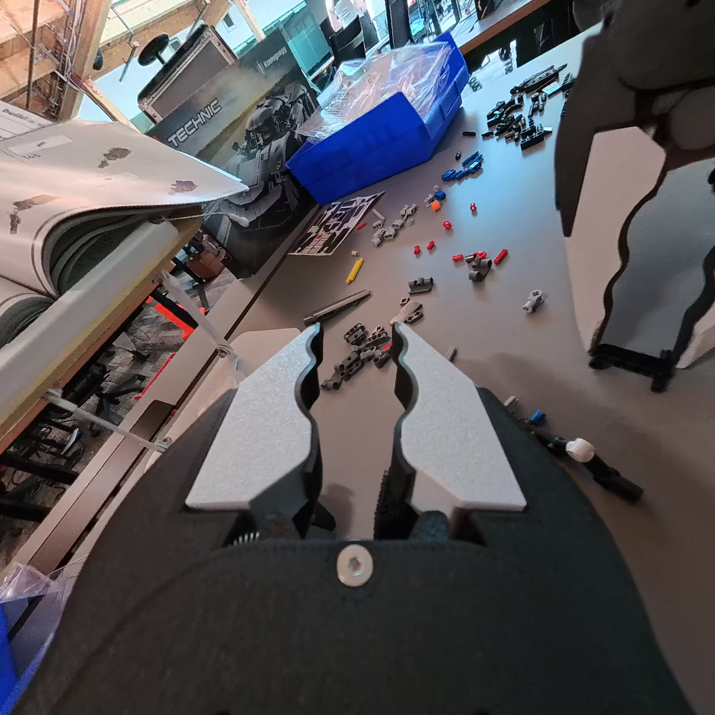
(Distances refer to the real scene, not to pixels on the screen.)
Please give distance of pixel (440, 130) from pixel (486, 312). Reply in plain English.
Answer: Pixel (486, 312) lies at a distance from pixel (440, 130) of about 41.2 cm.
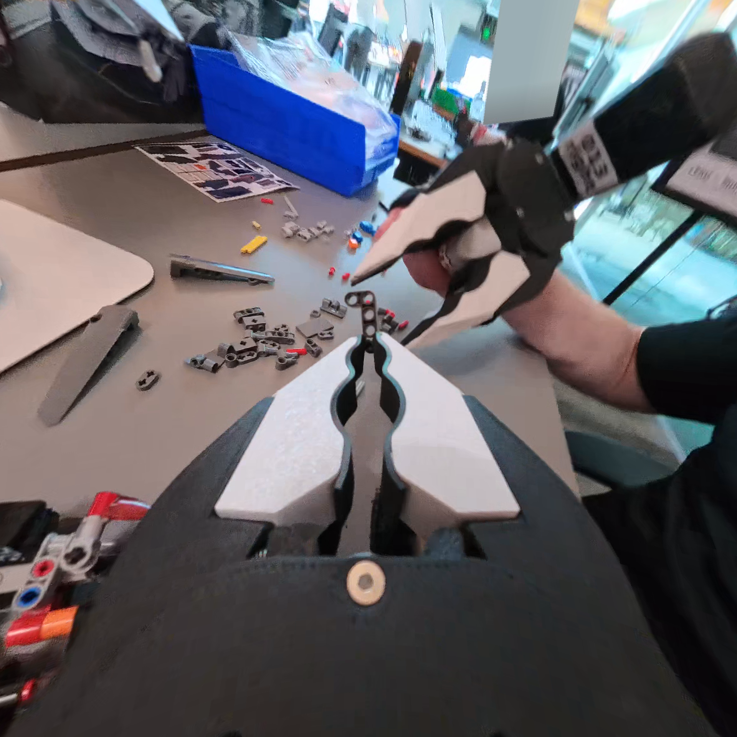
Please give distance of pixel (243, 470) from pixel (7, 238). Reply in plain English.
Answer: Pixel (7, 238) lies at a distance from pixel (243, 470) of about 32.0 cm.
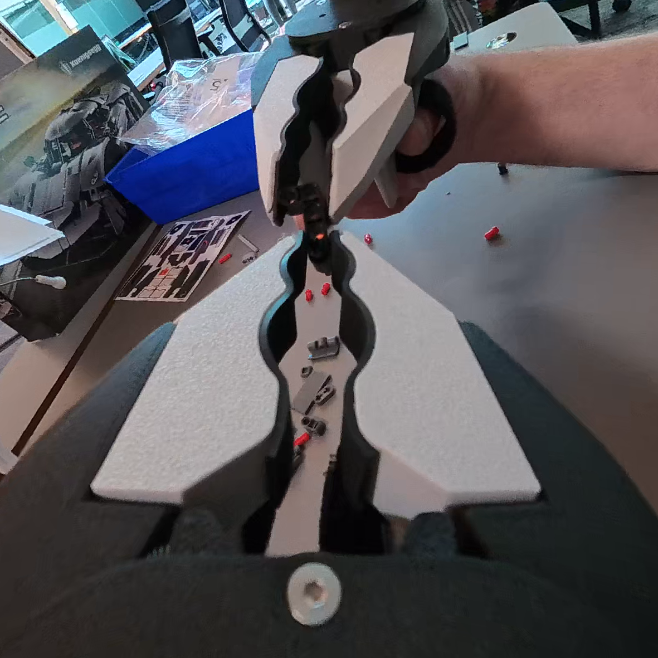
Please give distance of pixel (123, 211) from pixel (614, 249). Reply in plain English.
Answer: Pixel (614, 249) lies at a distance from pixel (123, 211) of about 64.5 cm.
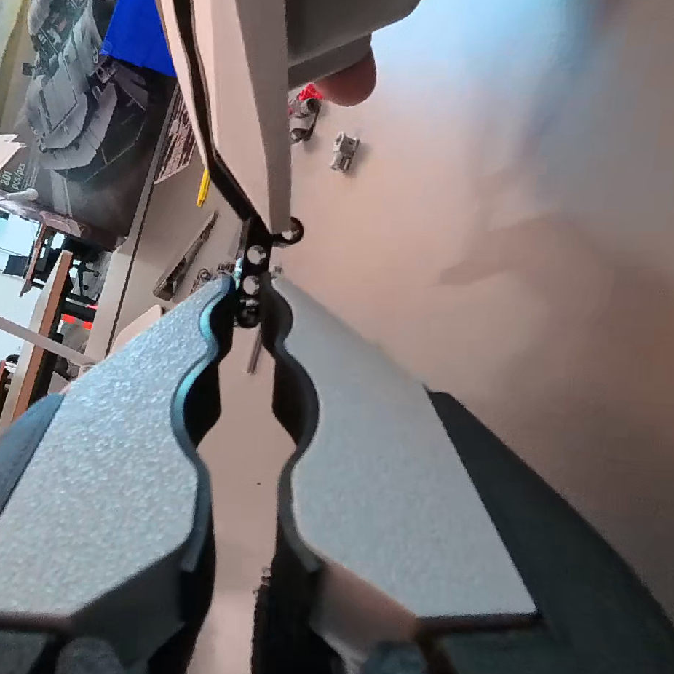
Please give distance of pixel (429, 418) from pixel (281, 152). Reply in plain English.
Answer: Pixel (281, 152) lies at a distance from pixel (429, 418) of about 7.9 cm.
